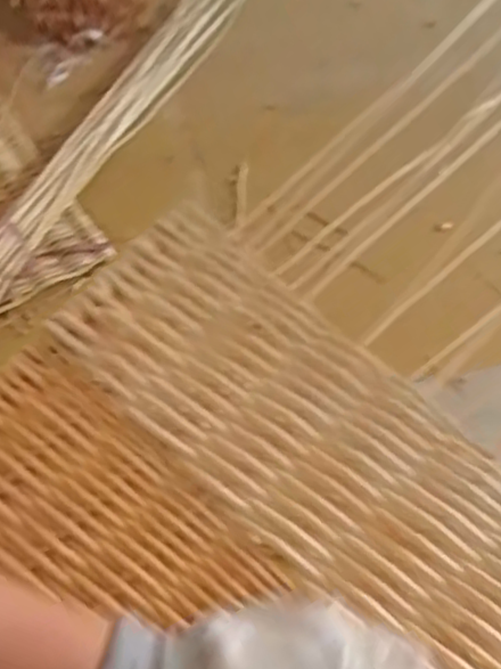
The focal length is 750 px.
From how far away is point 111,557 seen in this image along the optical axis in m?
0.496

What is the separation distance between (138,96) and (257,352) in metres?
0.901

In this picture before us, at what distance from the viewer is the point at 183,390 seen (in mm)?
546

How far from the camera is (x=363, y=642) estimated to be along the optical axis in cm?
35.8

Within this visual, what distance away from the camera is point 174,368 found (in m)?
0.556

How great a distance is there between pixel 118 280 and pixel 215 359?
0.102 meters

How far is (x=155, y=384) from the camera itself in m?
0.554

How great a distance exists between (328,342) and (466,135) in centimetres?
46.0

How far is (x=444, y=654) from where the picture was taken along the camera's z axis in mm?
453

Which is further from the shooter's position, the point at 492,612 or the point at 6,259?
the point at 6,259

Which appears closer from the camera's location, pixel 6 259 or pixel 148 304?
pixel 148 304

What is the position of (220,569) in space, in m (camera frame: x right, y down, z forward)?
(-0.020, 0.157, 0.492)

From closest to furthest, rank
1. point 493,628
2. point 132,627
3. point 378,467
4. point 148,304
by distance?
point 132,627 < point 493,628 < point 378,467 < point 148,304

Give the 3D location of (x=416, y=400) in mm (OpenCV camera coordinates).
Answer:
(112, 46, 527)

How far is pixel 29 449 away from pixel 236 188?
788 millimetres

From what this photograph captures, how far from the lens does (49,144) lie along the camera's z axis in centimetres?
126.7

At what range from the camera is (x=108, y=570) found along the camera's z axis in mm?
496

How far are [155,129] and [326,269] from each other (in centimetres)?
54.8

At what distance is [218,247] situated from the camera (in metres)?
0.619

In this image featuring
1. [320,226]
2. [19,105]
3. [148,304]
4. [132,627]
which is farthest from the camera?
[19,105]

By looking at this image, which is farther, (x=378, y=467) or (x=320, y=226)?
(x=320, y=226)

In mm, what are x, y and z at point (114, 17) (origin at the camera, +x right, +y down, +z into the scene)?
(-251, -571, 1431)

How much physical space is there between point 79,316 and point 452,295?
2.553ft
